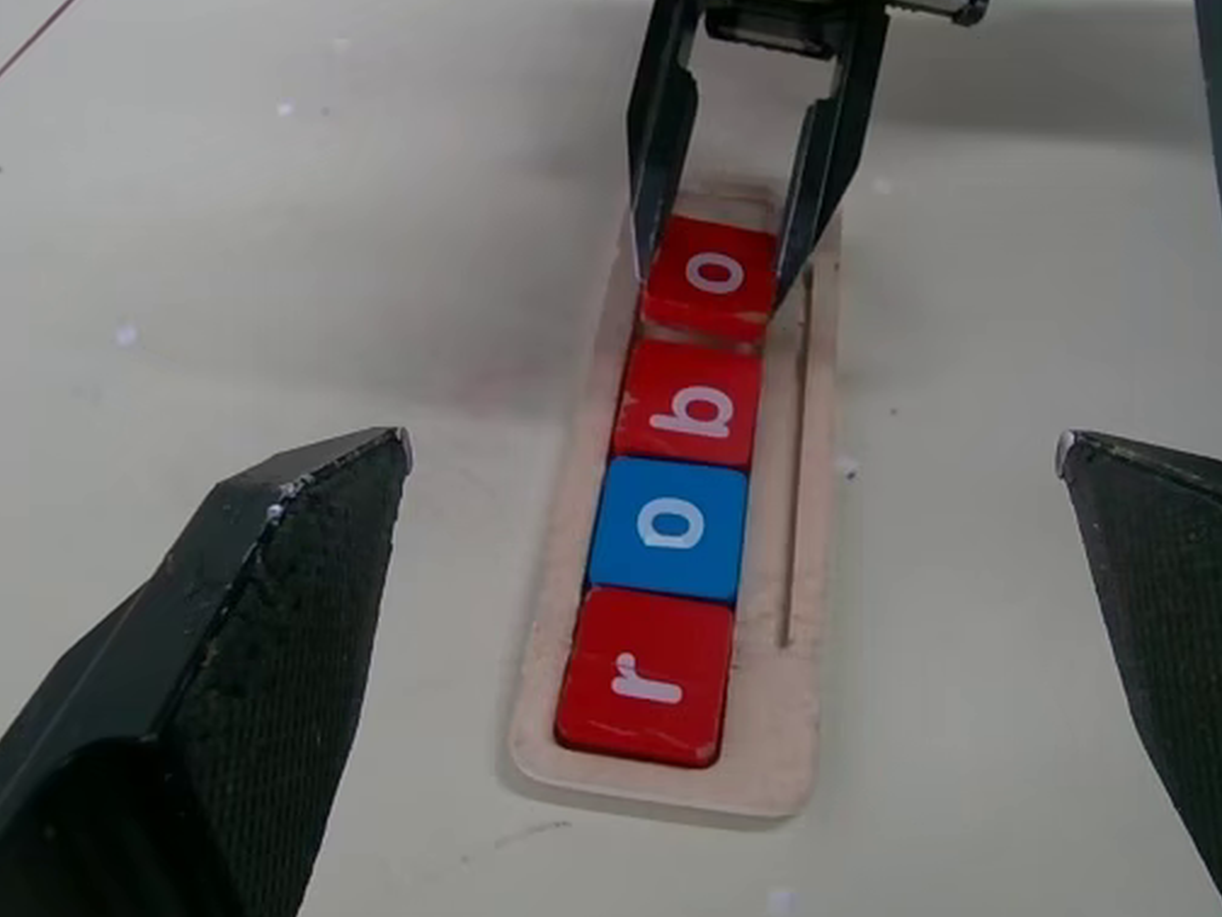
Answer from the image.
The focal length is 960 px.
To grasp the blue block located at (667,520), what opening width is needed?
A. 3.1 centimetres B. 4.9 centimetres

A

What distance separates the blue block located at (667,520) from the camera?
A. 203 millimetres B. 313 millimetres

A

